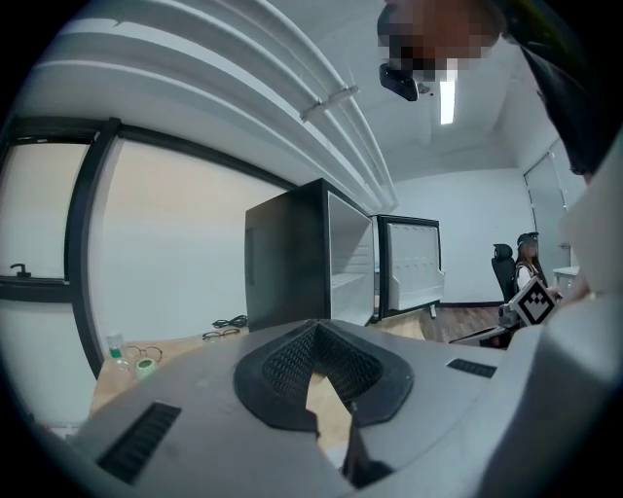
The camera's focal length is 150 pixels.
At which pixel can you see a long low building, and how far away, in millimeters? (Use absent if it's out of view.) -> absent
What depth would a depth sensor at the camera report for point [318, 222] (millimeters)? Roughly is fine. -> Approximately 308 mm
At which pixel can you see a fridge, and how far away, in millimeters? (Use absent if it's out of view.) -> [321, 253], 303 mm
